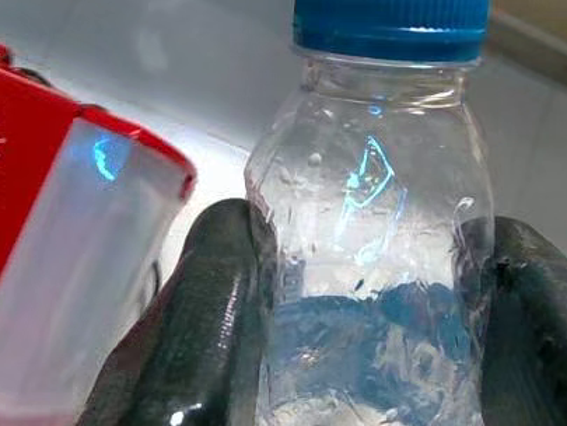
> In terms of distance from the camera, by what margin does pixel x=128, y=149 exceed pixel x=123, y=359 in centimeters?
34.3
> Please report the distance between the lens and the bottle located at x=371, y=275. Answer in centimeters.
8.5
> am i right that pixel x=53, y=63 is further from camera than pixel x=42, y=300
Write 1 for yes and 0 for no.
1
> quick check: pixel x=13, y=104 or pixel x=542, y=131 closer to cam?
pixel x=13, y=104
> Are the camera and pixel x=62, y=67 separated by more than 100 centimeters? Write 1 for yes and 0 for no.
0
> Between the bottle located at x=371, y=275 and pixel x=123, y=359, how far is it in centimeters?
3.8
